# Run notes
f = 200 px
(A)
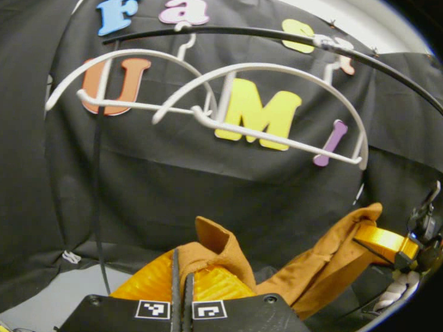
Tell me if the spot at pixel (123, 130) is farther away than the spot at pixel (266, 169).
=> No.
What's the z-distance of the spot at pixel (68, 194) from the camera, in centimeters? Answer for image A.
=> 62.8
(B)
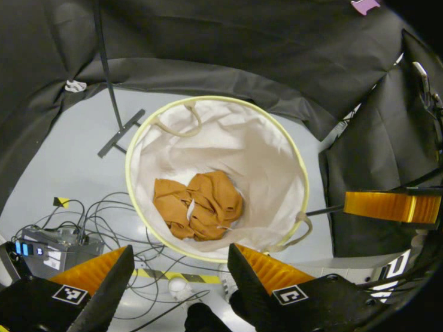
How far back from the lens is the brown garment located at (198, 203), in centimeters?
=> 64.3
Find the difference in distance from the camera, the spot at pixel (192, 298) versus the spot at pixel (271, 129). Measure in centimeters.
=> 15.2
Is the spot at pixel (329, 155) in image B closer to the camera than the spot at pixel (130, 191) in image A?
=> No.
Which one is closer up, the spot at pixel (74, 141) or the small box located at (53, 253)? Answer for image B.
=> small box located at (53, 253)
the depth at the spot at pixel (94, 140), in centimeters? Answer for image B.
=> 60.5
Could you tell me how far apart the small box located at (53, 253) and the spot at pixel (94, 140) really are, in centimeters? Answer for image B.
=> 51.2
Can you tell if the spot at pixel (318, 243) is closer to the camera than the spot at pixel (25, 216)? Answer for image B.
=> No.
